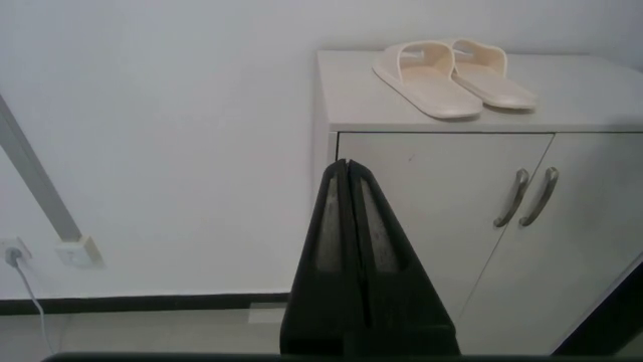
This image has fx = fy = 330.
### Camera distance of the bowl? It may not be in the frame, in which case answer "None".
None

### Next, the distance between the spot at <166, 241> and the cabinet at <422, 191>. It may not be in the frame, in which case answer "None".
about 59.9 centimetres

### Where in the image do you see the cream slippers, and how far from the camera (in cm)? It may not be in the frame, in which case answer "None".
<453, 74>, 39.3 centimetres

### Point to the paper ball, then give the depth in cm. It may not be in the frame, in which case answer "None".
None

